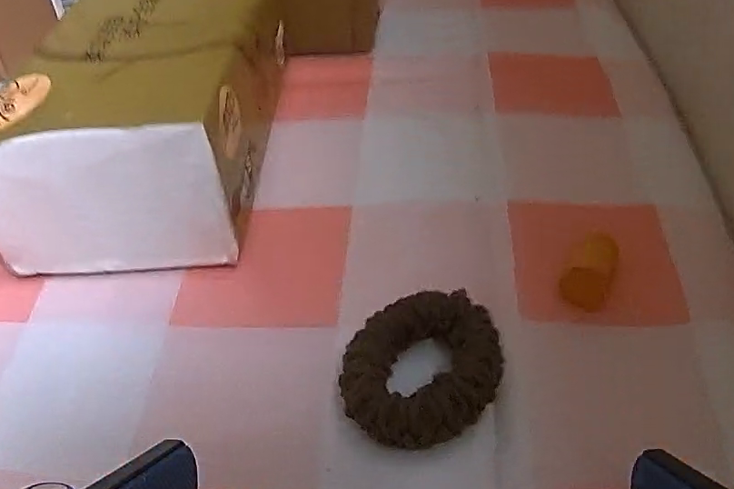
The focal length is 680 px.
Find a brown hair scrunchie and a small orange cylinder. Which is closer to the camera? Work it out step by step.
Brown hair scrunchie: pixel (431, 415), depth ~ 16.6 cm
Small orange cylinder: pixel (588, 275), depth ~ 20.2 cm
Compare the depths: 16.6 < 20.2
Answer: brown hair scrunchie
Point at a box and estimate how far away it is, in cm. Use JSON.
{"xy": [123, 144], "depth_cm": 18.3}
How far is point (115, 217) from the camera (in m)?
0.202
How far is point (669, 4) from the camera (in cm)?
29.1
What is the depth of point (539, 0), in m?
0.360
